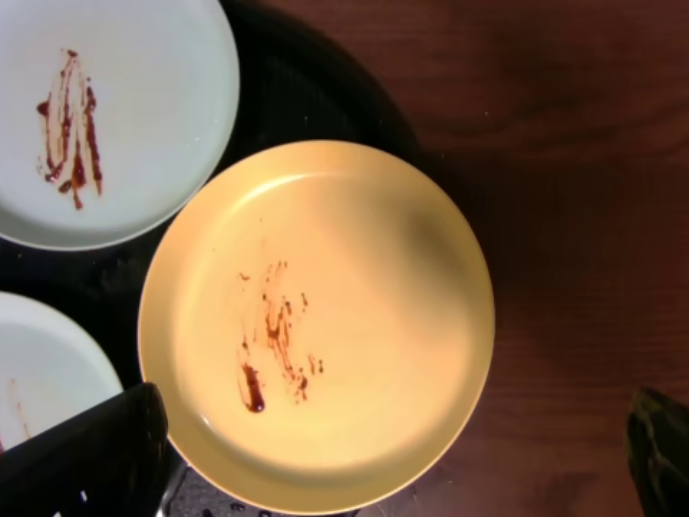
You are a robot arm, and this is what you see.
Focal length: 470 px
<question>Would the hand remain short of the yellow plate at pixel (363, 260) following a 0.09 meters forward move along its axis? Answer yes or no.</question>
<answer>Yes.</answer>
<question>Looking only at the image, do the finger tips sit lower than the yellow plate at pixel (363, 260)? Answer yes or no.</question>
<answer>Yes.</answer>
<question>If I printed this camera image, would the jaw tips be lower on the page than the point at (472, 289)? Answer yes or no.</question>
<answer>Yes.</answer>
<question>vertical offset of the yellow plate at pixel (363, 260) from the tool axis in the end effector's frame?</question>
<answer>The up/down offset of the yellow plate at pixel (363, 260) from the tool axis, in the gripper's frame, is 0.038 meters down.</answer>
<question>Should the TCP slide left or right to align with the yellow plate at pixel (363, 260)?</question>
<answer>To line up with the yellow plate at pixel (363, 260), the gripper must shift left.</answer>
